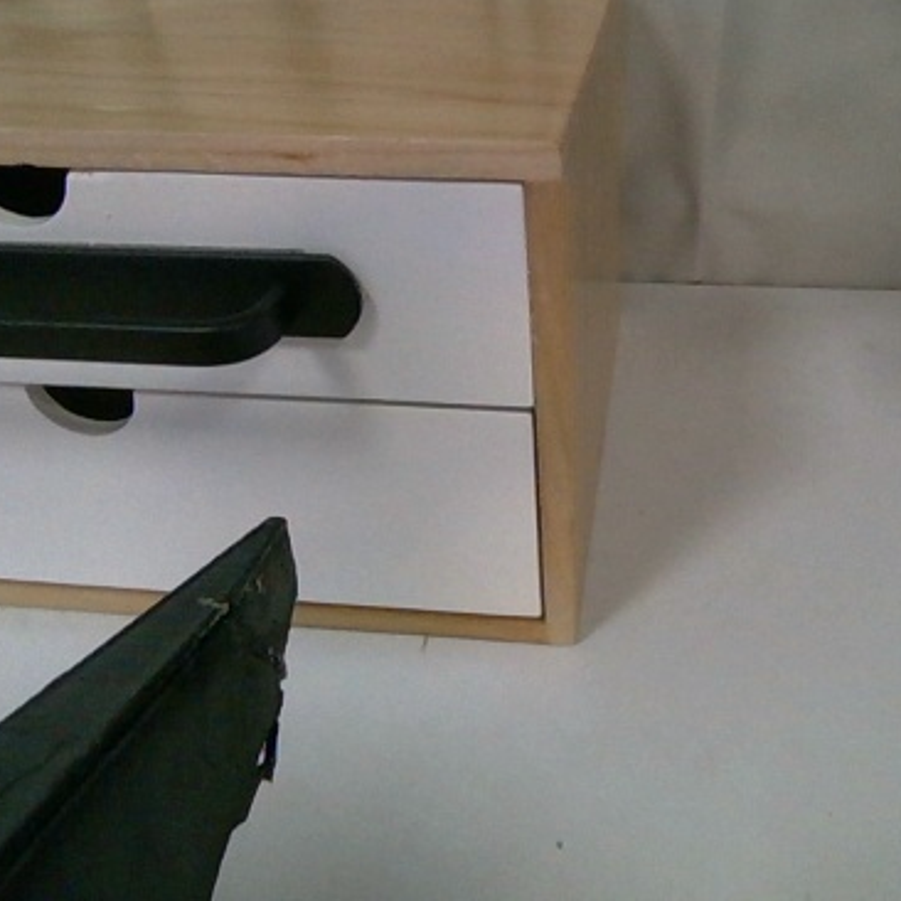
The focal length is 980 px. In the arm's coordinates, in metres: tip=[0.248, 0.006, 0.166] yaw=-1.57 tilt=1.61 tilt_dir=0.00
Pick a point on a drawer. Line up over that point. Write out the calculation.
Drawer: pixel (434, 249)
Where the gripper would land: below the image
Offset right in the image ≈ -0.058 m
Offset up in the image ≈ 0.191 m
Image right, in the arm's axes = (cos(yaw), sin(yaw)) = (cos(-1.57), sin(-1.57)) = (0.001, -1.000)
Image up, in the arm's axes = (-sin(yaw), cos(yaw)) = (1.000, 0.001)
Move = offset right * image right + offset up * image up = -0.058 * (0.001, -1.000) + 0.191 * (1.000, 0.001) = (0.191, 0.058) m
Goal = tip + move = (0.248, 0.006) + (0.191, 0.058) = (0.439, 0.064) m
Distance to move = sqrt(0.191^2 + 0.058^2) = 0.200 m
Lined up before moving (within 0.02 m)? 0.200 >= 0.02, so no
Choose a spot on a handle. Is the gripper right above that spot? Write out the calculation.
Handle: pixel (193, 308)
Where the gripper would land: below the image
Offset right in the image ≈ -0.128 m
Offset up in the image ≈ 0.177 m
Image right, in the arm's axes = (cos(yaw), sin(yaw)) = (cos(-1.57), sin(-1.57)) = (0.001, -1.000)
Image up, in the arm's axes = (-sin(yaw), cos(yaw)) = (1.000, 0.001)
Move = offset right * image right + offset up * image up = -0.128 * (0.001, -1.000) + 0.177 * (1.000, 0.001) = (0.177, 0.128) m
Goal = tip + move = (0.248, 0.006) + (0.177, 0.128) = (0.425, 0.134) m
Distance to move = sqrt(0.177^2 + 0.128^2) = 0.218 m
Lined up (within 0.02 m)? 0.218 >= 0.02, so no
